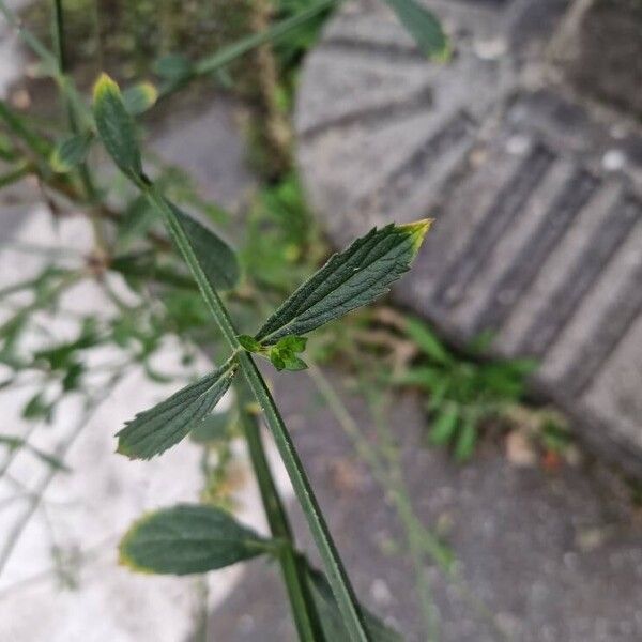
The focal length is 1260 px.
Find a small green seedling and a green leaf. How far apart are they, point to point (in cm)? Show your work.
Small green seedling: pixel (461, 388), depth ≈ 65.0 cm
Green leaf: pixel (348, 281), depth ≈ 24.8 cm
Offset across the image ≈ 8.0 cm
Depth offset = 65.0 − 24.8 = 40.2 cm
Distance = √(offset across the image² + depth offset²) = √(8.0² + 40.2²) = 41.0 cm
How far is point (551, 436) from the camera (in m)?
0.64
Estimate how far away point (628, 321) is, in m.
0.59
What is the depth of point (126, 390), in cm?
67.8
